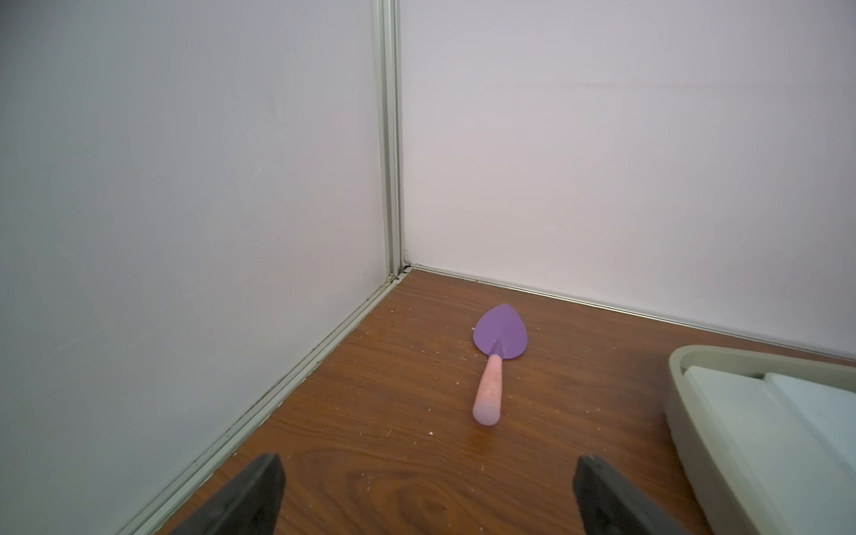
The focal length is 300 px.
- Is the pink handle on the gripper's right or left side?
= right
- If we only count the gripper's forward direction, how far is the pink handle from the fingertips in centimetres? Roughly is fine.
= 15
